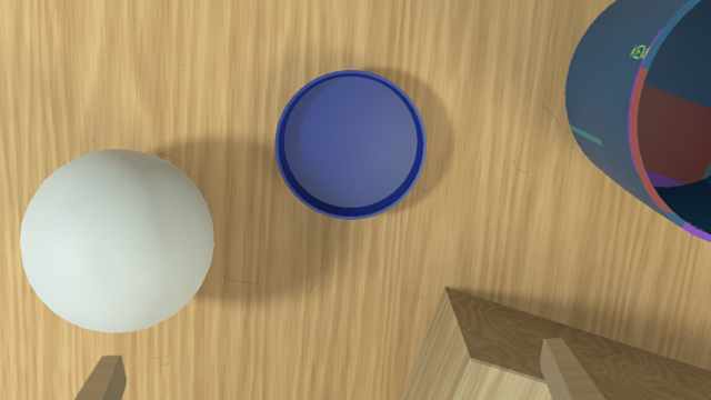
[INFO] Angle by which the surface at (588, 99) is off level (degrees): 88
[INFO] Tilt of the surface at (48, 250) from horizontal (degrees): 25
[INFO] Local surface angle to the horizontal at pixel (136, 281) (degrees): 23
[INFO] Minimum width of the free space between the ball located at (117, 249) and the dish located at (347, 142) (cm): 3.1
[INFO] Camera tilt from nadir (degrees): 15
